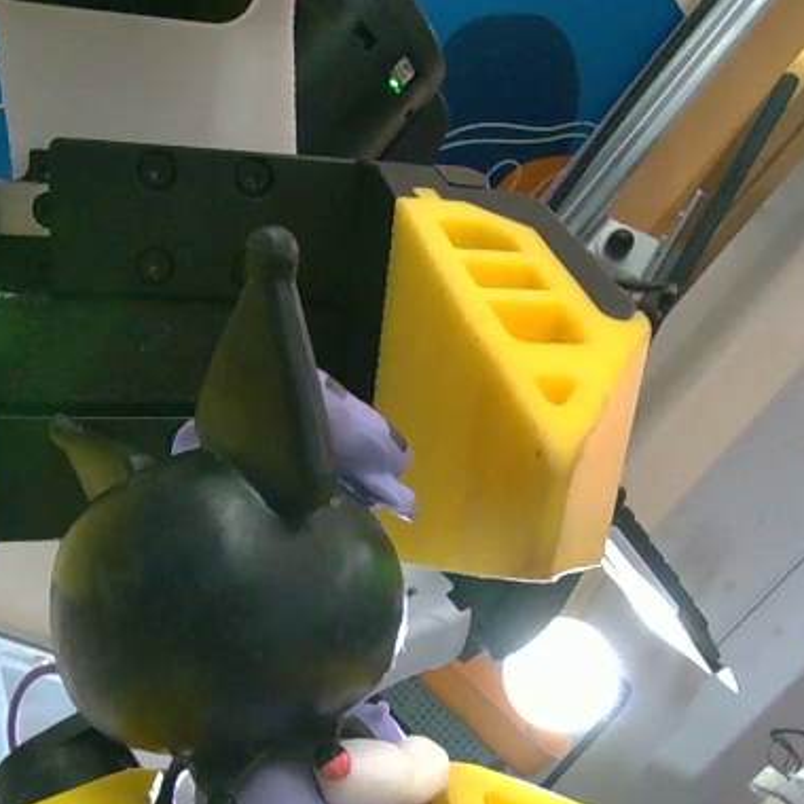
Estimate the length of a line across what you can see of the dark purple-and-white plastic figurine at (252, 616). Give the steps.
True size: about 3.1 cm
Opposite edges: (56, 641), (402, 598)
Size in pixels = sqrt((402 - 56)^2 + (641 - 598)^2) = 349 px
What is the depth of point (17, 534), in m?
0.15
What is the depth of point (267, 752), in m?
0.07
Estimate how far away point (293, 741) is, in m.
0.07
